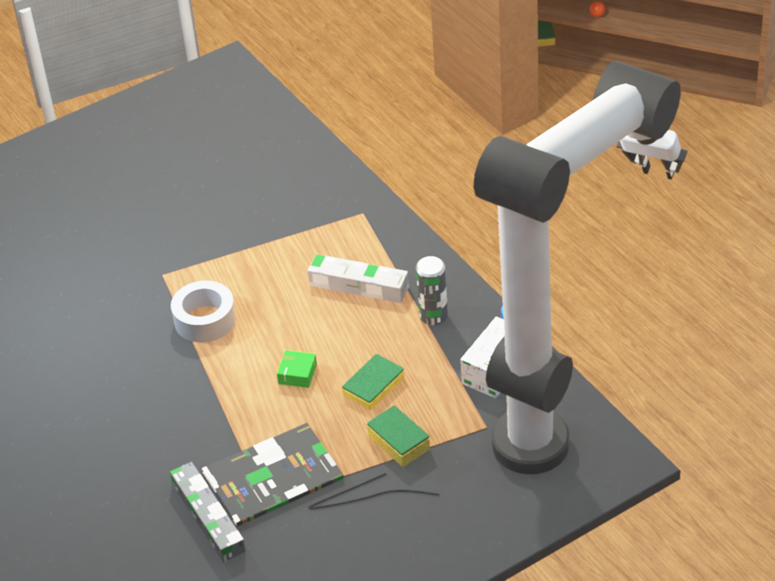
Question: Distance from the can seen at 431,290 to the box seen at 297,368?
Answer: 0.28 meters

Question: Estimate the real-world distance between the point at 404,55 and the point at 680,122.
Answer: 0.84 meters

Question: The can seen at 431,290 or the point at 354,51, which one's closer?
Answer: the can seen at 431,290

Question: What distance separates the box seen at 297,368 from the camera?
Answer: 3.61 meters

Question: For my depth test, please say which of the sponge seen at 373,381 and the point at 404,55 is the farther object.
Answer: the point at 404,55

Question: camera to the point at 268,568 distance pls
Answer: 3.33 meters

